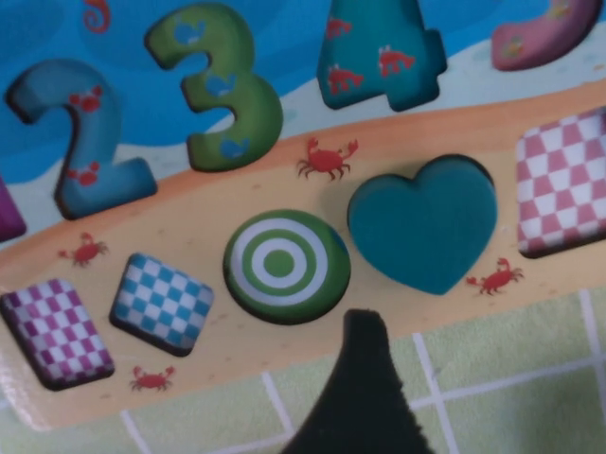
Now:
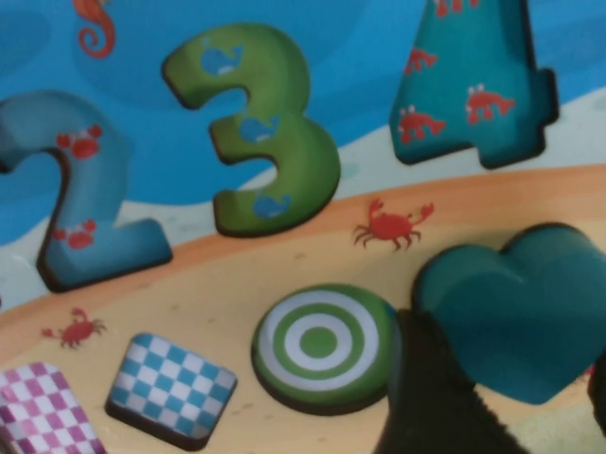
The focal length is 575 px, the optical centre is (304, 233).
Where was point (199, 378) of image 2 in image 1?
[184, 295]
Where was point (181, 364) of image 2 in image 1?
[170, 283]
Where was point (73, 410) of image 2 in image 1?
[84, 323]
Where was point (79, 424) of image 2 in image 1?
[89, 336]
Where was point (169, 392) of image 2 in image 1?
[161, 308]
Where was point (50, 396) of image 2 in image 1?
[66, 312]
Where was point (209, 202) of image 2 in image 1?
[184, 144]
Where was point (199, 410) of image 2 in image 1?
[186, 323]
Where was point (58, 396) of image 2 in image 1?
[72, 312]
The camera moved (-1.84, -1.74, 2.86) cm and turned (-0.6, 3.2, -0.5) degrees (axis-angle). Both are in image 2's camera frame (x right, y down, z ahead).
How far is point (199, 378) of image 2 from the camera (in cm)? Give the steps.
Same point in image 1: (184, 295)
Lens distortion: small
Corrected for the turn = (184, 295) rotated by (0.6, -3.2, 0.5) degrees = (150, 289)
Disparity in y = 289 - 378 = -89 px
Pixels from centre = 289 - 233 = 56 px
Depth = (focal length * move down - pixels from centre * move ahead) / disparity = (575 * (-1.74) - 56 * 2.86) / (-89) = (-1000.5 - 160.16) / (-89) = -1160.66 / (-89) = 13.0 cm
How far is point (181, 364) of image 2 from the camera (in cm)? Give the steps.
Same point in image 1: (170, 283)
Lens distortion: small
Corrected for the turn = (170, 283) rotated by (0.6, -3.2, 0.5) degrees = (135, 276)
Disparity in y = 276 - 364 = -88 px
Pixels from centre = 276 - 233 = 43 px
Depth = (focal length * move down - pixels from centre * move ahead) / disparity = (575 * (-1.74) - 43 * 2.86) / (-88) = (-1000.5 - 122.98) / (-88) = -1123.48 / (-88) = 12.8 cm
